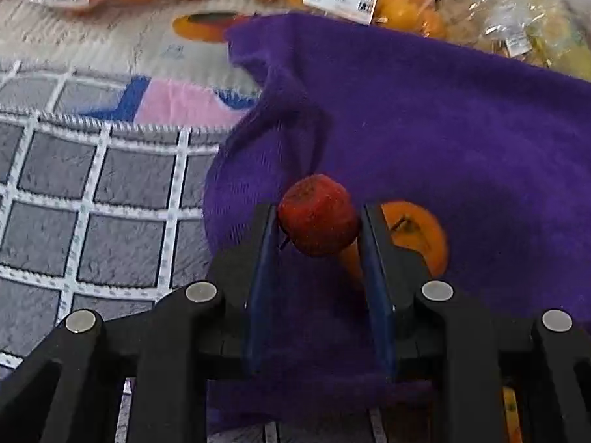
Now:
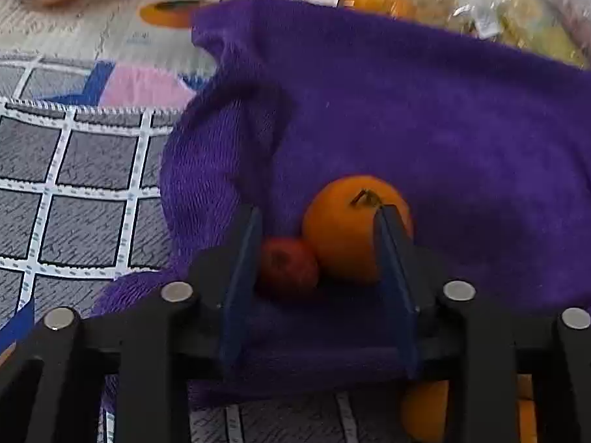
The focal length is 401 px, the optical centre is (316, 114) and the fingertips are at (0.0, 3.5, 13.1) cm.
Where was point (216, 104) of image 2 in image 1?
[259, 129]
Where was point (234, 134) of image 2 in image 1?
[275, 158]
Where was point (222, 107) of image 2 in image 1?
[264, 131]
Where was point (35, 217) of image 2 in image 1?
[72, 235]
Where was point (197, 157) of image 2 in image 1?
[240, 181]
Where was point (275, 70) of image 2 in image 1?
[314, 93]
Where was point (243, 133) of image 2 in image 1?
[284, 157]
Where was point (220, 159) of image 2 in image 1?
[262, 182]
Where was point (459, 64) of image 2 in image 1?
[489, 84]
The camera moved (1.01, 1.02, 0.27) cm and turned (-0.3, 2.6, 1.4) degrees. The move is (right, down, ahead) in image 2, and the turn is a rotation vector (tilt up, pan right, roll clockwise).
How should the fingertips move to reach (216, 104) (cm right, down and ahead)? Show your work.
Match in image 1: (259, 129)
Lens distortion: small
Corrected for the turn = (259, 129) rotated by (0.3, -2.6, -1.4) degrees = (241, 129)
Parallax in x = 241 - 216 = 25 px
Pixels from centre = 241 - 316 = -75 px
Depth = (focal length * move right - pixels from centre * move ahead) / parallax = (401 * 1.01 - (-75) * 0.27) / 25 = (405.01 - (-20.25)) / 25 = 425.26 / 25 = 17.0 cm
Right of the camera = (x - centre x) * depth / focal length = (216 - 316) * 17.0 / 401 = -4.2 cm
Down from the camera = (y - centre y) * depth / focal length = (104 - 114) * 17.0 / 401 = -0.4 cm
From the fingertips = (right, down, depth) - fingertips = (-4.2, -0.4, 17.0) - (0.0, 3.5, 13.1) = (-4.2, -3.9, 3.9) cm
Is that point where the fingertips would close? no
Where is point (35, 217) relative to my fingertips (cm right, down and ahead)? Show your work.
Match in image 1: (72, 235)
Lens distortion: significant, but it mostly cancels in the depth
Corrected for the turn = (72, 235) rotated by (0.3, -2.6, -1.4) degrees = (50, 243)
Parallax in y = 243 - 217 = 26 px
Pixels from centre = 243 - 114 = 129 px
Depth = (focal length * move down - pixels from centre * move ahead) / parallax = (401 * 1.02 - 129 * 0.27) / 26 = (409.02 - 34.83) / 26 = 374.19 / 26 = 14.4 cm
Right of the camera ≈ -12.7 cm
Down from the camera ≈ 4.6 cm
From the fingertips = (right, down, depth) - fingertips = (-12.7, 4.6, 14.4) - (0.0, 3.5, 13.1) = (-12.7, 1.1, 1.3) cm
Is that point where the fingertips would close? no
